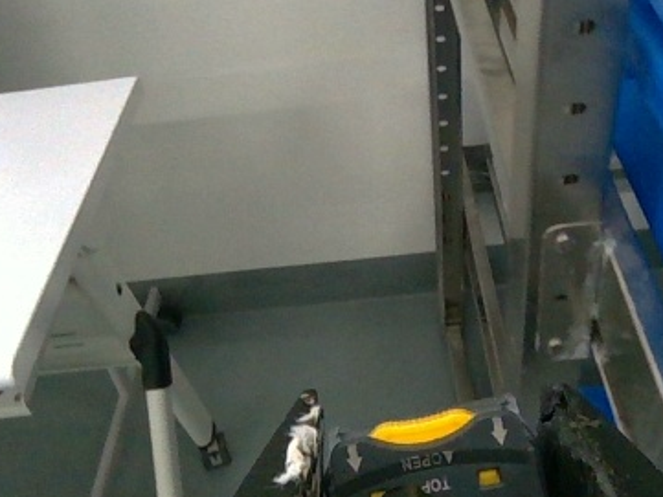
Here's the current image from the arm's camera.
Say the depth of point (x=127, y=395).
136.8 centimetres.
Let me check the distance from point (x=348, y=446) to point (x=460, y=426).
1.4 centimetres.
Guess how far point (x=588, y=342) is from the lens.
55.3 centimetres.
